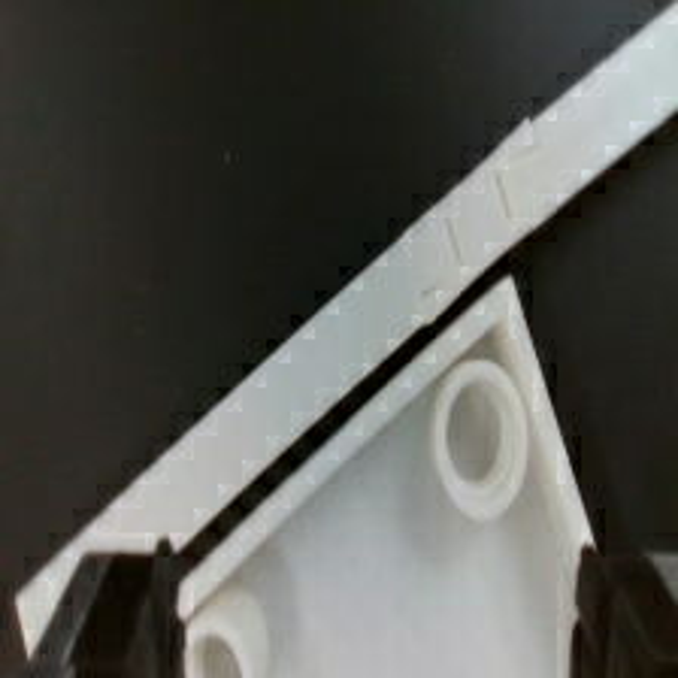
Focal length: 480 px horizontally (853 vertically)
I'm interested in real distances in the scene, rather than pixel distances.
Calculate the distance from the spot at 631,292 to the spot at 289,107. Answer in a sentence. Measured point to point, the spot at 631,292 and the spot at 289,107 are 15 cm apart.
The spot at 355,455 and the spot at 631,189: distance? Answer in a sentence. Measured in 3D, the distance from the spot at 355,455 to the spot at 631,189 is 13 cm.
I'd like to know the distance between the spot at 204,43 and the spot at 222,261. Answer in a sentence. The distance separating the spot at 204,43 and the spot at 222,261 is roughly 6 cm.
